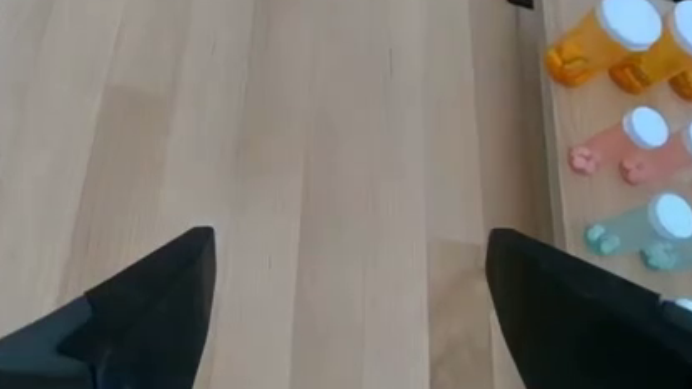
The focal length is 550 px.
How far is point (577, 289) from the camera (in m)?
0.080
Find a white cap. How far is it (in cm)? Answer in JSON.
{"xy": [627, 17], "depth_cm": 36.3}
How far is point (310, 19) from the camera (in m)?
0.432
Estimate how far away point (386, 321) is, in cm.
35.9
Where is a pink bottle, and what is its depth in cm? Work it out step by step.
Position in the image: (636, 134)
Edges: (569, 159), (663, 120)
Apparent size = sqrt((663 - 569)**2 + (159 - 120)**2) = 102 px
True size ~ 6.5 cm
Distance = focal length * true size / apparent size = 550 * 6.5 / 102 = 35.0 cm
